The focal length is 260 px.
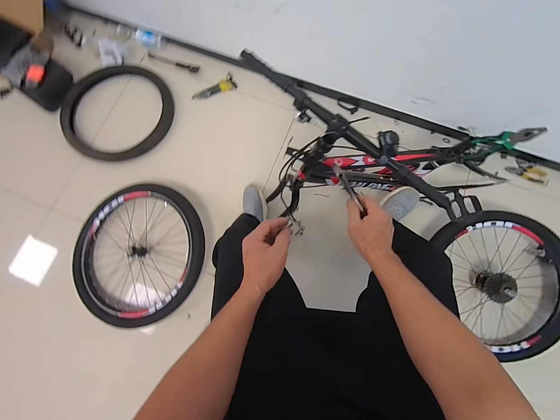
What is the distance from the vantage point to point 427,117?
1092 millimetres

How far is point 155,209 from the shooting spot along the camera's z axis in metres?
1.018

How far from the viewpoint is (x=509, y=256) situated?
3.009ft

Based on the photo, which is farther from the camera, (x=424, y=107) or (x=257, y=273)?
(x=424, y=107)

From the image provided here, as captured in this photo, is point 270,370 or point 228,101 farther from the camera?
point 228,101

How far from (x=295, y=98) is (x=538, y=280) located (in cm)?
119.3

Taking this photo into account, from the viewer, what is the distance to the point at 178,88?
1186mm

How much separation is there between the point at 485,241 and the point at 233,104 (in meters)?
1.175

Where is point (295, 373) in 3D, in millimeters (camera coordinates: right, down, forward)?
(30, 315, 493)

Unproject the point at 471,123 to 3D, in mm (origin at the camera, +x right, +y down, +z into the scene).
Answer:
(803, -362, 1076)

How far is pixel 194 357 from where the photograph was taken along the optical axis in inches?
13.44

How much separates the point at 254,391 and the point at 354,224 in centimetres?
36.3

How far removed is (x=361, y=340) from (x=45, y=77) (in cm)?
154.4

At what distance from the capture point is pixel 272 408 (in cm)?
46.3

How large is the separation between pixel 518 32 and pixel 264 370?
122.6 cm

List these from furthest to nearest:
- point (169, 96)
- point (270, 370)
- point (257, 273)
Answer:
point (169, 96) → point (270, 370) → point (257, 273)

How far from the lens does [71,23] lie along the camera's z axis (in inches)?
49.64

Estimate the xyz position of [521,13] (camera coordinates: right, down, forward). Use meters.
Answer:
(0.735, -0.597, 0.779)

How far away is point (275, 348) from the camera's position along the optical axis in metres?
0.511

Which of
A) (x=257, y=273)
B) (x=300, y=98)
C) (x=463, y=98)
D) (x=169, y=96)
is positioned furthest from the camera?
(x=169, y=96)

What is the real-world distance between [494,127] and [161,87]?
147.7 centimetres

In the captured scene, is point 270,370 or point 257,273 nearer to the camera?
point 257,273

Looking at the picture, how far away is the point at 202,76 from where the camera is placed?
1.201m
